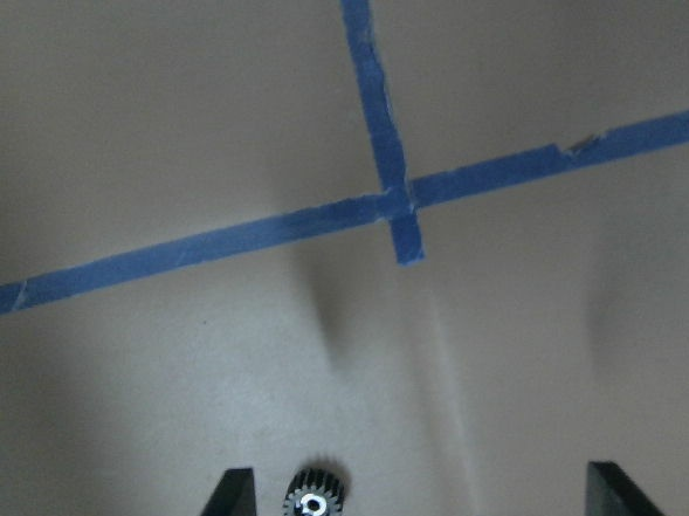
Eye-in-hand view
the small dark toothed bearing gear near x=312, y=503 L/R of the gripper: left
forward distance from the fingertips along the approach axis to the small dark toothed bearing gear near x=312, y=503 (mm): 39
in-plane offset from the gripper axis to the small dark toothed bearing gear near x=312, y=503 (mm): 36 to the left / 30 down
